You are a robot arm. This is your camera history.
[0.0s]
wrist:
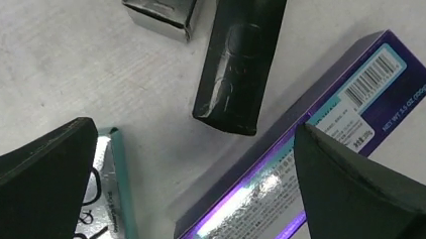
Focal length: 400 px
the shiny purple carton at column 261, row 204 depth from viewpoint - 9.2 inches
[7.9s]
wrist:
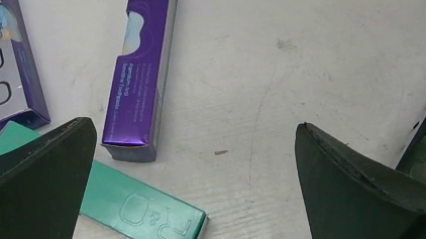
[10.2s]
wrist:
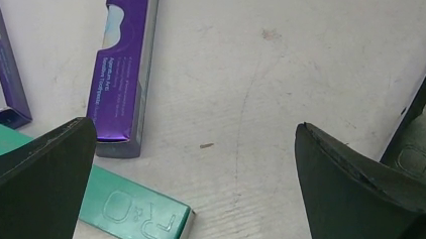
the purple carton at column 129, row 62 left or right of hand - Left
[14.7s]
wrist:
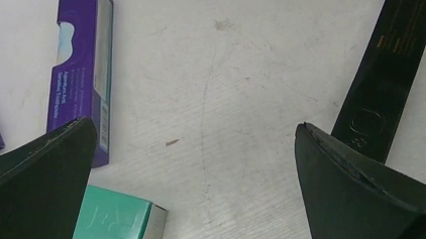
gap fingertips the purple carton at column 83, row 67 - 9.0 inches
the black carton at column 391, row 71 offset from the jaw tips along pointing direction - 4.6 inches
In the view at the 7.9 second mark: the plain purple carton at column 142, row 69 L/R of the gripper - Left
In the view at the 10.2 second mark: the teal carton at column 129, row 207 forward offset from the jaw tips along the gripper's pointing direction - 1.2 inches
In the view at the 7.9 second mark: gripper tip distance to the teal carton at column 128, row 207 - 6.8 inches
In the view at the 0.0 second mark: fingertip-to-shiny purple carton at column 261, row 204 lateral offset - Right 1.5 inches
